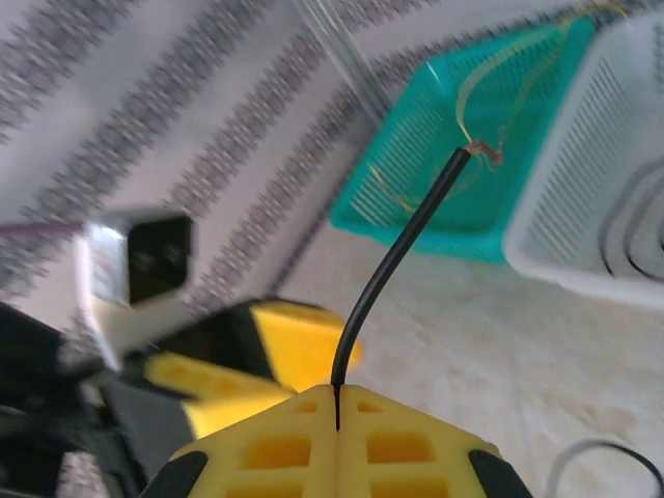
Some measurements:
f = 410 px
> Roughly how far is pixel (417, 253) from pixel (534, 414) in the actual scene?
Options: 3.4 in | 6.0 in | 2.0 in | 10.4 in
10.4 in
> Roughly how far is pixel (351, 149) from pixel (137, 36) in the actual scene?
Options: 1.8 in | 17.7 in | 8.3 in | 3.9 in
17.7 in
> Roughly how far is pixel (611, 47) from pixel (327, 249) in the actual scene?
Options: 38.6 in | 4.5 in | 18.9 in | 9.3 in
18.9 in
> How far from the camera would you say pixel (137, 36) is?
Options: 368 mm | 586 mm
586 mm
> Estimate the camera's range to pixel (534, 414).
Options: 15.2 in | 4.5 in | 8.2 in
15.2 in
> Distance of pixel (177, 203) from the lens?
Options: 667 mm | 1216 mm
667 mm
